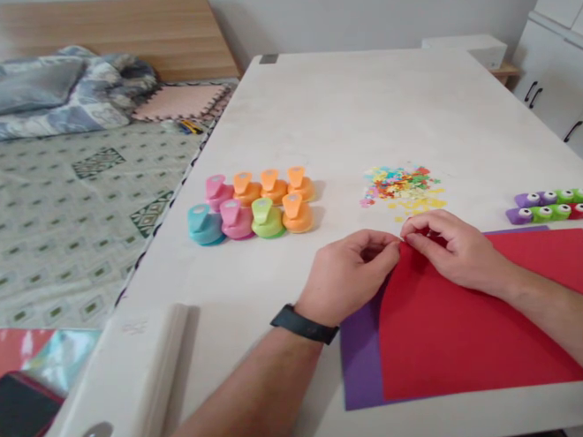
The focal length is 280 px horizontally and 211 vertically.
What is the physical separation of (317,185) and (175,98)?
1228 mm

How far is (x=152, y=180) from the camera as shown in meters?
1.134

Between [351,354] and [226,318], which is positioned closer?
[351,354]

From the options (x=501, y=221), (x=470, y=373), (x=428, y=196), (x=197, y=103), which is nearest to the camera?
(x=470, y=373)

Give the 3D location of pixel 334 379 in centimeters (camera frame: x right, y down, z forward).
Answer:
(4.3, 20.8, 28.6)

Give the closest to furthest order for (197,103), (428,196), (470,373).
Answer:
(470,373), (428,196), (197,103)

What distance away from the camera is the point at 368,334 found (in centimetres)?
29.8

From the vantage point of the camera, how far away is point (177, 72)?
165.8cm

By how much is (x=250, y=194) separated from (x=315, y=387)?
32.5 cm

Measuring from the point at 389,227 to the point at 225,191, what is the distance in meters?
0.258

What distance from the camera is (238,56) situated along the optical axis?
4.449ft

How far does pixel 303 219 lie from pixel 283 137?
11.43 inches

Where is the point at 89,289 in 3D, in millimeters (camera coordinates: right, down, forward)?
(-460, 224, 903)

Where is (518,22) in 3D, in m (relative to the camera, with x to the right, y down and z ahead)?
(1.029, -1.245, 0.960)

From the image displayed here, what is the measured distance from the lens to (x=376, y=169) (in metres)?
0.463

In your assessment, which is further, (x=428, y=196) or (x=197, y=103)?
(x=197, y=103)

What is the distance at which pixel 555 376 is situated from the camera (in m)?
0.208

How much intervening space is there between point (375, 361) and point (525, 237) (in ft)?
0.885

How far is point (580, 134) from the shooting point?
77.2cm

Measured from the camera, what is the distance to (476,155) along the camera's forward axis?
0.423 m

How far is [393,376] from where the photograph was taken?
0.264 m

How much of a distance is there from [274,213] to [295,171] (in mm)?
92

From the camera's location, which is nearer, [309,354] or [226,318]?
[309,354]
